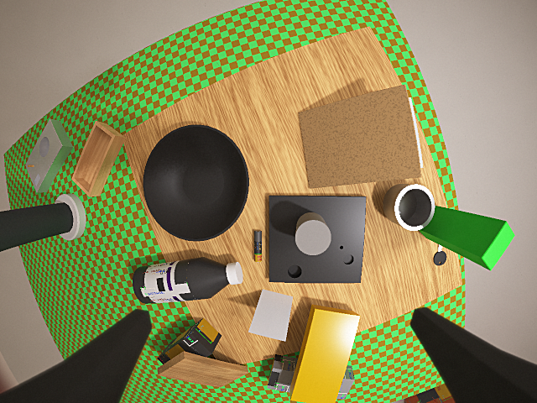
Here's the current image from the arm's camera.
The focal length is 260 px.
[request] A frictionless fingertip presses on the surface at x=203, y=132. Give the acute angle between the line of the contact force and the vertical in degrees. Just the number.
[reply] 61
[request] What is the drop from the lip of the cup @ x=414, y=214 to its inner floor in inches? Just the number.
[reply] 1.8
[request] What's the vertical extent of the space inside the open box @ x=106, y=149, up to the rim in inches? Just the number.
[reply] 0.9
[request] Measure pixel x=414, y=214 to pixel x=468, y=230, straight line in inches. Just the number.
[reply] 4.3
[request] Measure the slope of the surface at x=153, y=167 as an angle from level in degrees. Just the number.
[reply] 62
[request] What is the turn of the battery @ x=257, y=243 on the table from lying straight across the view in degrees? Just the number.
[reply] 90
